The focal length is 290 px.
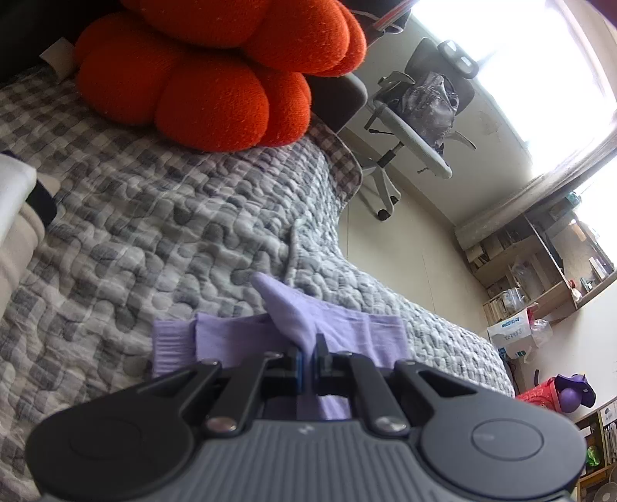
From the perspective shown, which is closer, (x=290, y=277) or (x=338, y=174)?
(x=290, y=277)

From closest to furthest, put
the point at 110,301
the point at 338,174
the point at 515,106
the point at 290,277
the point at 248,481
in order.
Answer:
the point at 248,481
the point at 110,301
the point at 290,277
the point at 338,174
the point at 515,106

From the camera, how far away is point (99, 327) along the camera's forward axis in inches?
5.73

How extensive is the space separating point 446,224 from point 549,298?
3.686 ft

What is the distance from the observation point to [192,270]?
209mm

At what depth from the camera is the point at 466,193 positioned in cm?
208.7

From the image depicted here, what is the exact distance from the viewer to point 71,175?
0.571 ft

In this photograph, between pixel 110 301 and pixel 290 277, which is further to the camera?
pixel 290 277

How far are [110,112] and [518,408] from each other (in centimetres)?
35.7

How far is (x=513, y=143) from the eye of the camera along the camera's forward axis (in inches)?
66.68

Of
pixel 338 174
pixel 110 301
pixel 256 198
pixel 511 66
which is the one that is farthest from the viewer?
pixel 511 66

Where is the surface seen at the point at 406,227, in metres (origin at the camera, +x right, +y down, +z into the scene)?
(0.627, -0.281, 1.710)

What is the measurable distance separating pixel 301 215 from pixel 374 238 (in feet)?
3.470

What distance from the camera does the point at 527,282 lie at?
1.888 m

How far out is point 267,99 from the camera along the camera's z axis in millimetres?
288

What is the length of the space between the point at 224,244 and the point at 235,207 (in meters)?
0.057

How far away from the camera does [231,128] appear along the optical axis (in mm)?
263

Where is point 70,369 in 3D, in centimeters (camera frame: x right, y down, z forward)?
(-13.9, 5.7, 12.1)

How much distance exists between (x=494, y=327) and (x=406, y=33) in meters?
2.093

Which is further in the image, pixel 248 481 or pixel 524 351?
pixel 524 351

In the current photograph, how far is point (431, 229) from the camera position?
2.034 meters

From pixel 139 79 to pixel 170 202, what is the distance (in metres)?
0.140

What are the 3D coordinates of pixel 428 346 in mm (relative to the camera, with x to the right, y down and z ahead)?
(152, 91, 327)
